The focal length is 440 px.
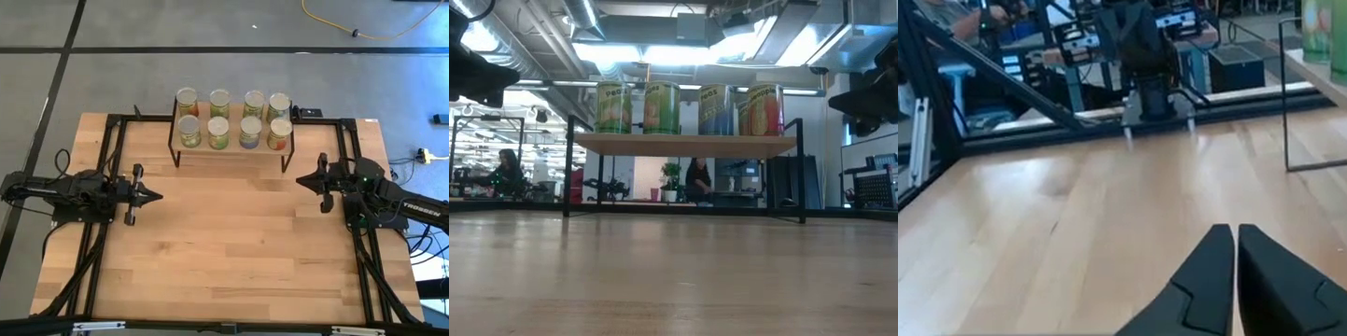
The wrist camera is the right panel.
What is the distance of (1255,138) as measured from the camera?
0.637m

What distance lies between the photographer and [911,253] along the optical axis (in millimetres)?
511

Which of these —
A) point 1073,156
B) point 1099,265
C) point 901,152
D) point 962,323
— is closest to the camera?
point 962,323

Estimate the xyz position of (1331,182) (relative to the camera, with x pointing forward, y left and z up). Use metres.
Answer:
(0.468, -0.241, -0.017)

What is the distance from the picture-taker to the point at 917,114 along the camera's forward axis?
2.475ft

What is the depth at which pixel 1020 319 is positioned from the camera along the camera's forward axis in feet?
1.210

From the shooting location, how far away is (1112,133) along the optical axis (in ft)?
2.510

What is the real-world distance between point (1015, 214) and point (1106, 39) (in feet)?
0.796

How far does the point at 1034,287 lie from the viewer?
1.333 feet

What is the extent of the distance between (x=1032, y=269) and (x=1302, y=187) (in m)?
0.300

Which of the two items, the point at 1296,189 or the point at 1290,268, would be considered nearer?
the point at 1290,268

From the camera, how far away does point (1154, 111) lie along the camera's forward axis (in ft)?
2.451

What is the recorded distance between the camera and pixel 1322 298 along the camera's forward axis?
63 mm

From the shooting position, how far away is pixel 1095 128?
0.764m

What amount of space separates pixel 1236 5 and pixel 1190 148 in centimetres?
346.5

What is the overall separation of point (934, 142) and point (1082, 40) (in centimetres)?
34.2

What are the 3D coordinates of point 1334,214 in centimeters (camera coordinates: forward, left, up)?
(40.8, -21.3, -4.7)

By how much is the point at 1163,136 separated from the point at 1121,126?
0.276 feet

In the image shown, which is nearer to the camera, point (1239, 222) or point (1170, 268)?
point (1170, 268)

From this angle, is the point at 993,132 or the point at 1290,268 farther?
the point at 993,132

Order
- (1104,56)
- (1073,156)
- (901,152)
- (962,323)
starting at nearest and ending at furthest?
(962,323) → (1104,56) → (1073,156) → (901,152)

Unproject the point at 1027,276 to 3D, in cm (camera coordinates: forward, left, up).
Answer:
(42.4, 8.7, -10.2)

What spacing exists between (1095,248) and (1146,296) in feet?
0.327
